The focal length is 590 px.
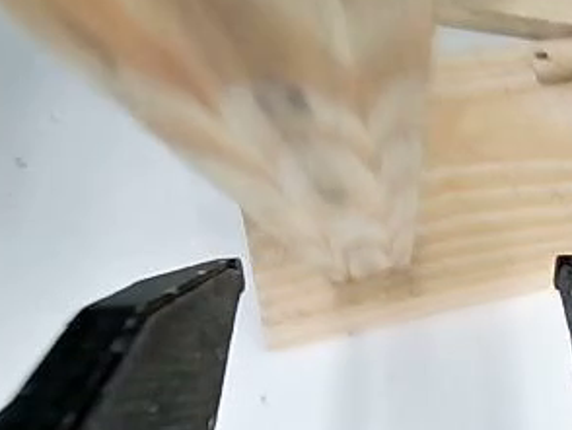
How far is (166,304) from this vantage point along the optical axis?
75 mm

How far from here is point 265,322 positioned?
0.867 ft

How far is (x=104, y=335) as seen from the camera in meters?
0.069

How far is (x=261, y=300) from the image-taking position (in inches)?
10.44
